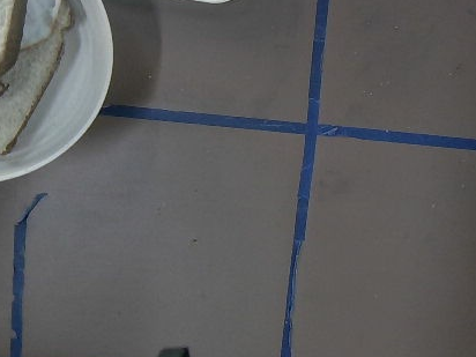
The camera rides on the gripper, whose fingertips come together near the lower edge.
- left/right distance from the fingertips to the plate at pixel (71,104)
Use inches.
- left: 8.2 in
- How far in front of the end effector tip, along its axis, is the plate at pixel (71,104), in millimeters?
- about 290 mm
